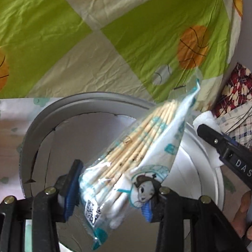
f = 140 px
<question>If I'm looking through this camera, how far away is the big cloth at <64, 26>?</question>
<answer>20.4 cm</answer>
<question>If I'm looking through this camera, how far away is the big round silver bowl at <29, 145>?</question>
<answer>13.7 cm</answer>
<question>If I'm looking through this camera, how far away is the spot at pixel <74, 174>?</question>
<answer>9.2 cm</answer>
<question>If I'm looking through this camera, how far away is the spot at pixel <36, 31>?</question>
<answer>18.2 cm</answer>
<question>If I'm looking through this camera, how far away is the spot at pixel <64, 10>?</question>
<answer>18.0 cm</answer>
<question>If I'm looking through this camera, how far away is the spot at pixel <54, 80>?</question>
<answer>28.9 cm</answer>
